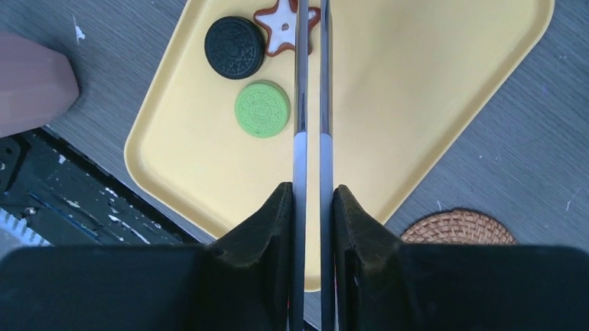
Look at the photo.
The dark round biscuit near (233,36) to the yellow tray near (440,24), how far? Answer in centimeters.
14.9 centimeters
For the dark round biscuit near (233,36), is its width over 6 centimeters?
No
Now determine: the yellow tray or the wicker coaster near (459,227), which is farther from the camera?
The wicker coaster
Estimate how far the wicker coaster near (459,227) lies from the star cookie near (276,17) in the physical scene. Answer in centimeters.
21.5 centimeters
